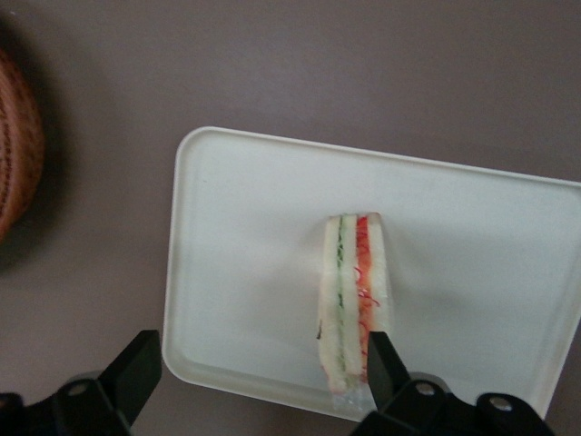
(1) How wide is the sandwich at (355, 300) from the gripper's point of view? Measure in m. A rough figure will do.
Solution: I'd put it at 0.06 metres.
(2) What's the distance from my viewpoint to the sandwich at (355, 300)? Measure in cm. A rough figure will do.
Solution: It's about 27 centimetres away.
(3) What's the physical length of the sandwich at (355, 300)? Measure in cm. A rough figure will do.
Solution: 14 centimetres end to end.
